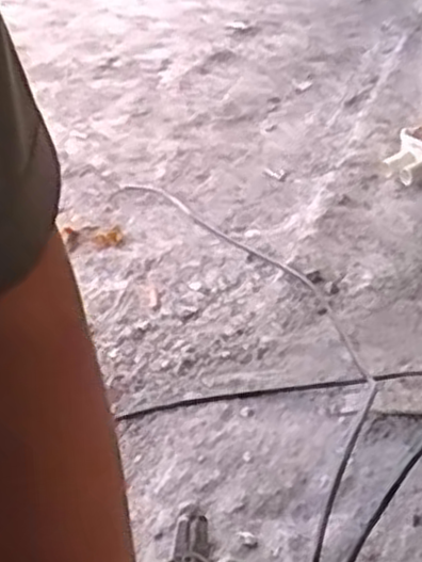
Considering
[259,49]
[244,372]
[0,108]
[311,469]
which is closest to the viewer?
[0,108]

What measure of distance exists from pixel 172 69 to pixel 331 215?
769 mm

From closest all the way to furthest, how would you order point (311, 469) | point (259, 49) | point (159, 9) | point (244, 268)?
point (311, 469) < point (244, 268) < point (259, 49) < point (159, 9)

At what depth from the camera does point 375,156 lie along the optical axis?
1179 millimetres

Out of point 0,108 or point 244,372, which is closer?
point 0,108

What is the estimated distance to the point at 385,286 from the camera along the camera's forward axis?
0.895 meters

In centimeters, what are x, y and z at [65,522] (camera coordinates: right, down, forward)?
(-5.6, 9.2, 29.4)

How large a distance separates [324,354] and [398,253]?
0.223 metres

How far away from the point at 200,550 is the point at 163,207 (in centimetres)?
66.0

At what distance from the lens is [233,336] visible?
2.760ft

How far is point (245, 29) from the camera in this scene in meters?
1.932

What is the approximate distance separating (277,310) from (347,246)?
163 millimetres

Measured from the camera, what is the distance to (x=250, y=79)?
1653mm

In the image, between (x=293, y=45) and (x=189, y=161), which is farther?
(x=293, y=45)

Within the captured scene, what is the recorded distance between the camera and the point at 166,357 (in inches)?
32.73

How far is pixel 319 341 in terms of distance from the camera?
812 mm

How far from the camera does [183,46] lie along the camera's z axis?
1.829m

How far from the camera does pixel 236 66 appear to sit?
1720 mm

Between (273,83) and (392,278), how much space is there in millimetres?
790

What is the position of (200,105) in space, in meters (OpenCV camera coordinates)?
(-0.017, -0.319, 1.511)

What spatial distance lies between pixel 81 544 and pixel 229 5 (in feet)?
6.569

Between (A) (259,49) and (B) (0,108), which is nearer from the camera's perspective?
(B) (0,108)

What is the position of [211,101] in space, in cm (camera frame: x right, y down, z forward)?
(0.2, -33.5, 155.7)
